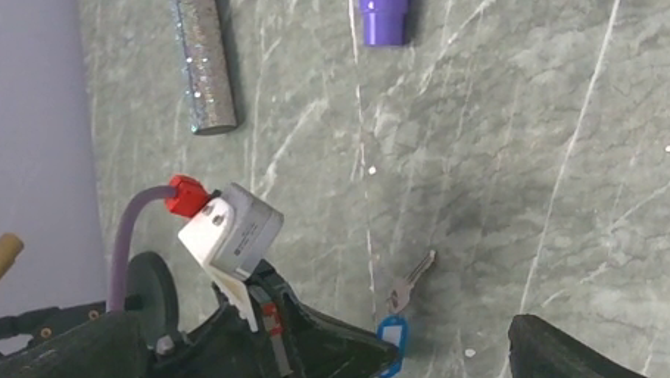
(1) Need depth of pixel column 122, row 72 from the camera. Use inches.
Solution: About 29.8 inches
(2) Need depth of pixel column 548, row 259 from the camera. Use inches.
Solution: About 13.9 inches
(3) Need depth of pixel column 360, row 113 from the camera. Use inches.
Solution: About 18.2 inches
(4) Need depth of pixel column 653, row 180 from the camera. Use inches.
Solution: About 12.2 inches
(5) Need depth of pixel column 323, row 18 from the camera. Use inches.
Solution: About 19.1 inches
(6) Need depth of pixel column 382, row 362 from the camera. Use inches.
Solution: About 16.8 inches
